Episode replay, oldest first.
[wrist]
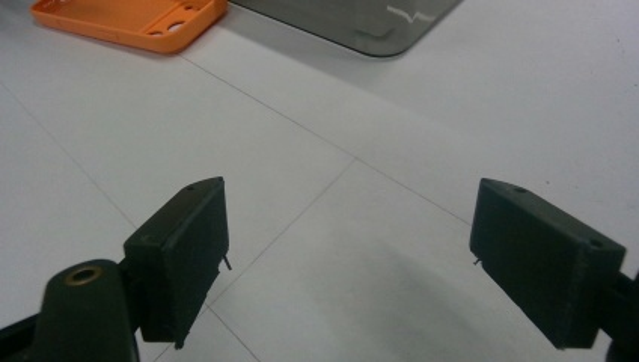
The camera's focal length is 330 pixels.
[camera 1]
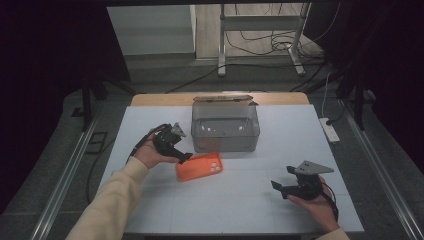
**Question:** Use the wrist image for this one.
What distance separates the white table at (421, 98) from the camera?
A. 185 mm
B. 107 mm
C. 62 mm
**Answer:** A

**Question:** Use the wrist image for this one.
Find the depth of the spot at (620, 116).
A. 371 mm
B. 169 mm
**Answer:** B

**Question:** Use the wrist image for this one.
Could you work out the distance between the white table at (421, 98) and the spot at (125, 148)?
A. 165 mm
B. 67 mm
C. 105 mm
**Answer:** A

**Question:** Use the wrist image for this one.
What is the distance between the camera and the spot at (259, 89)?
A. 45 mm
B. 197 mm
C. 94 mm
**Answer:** B

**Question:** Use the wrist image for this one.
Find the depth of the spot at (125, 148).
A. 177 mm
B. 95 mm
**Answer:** A

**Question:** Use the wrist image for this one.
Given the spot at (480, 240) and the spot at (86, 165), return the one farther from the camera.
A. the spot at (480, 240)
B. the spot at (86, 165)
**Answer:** B

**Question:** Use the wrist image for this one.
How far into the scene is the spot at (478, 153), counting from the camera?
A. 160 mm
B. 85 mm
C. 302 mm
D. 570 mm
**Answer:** A

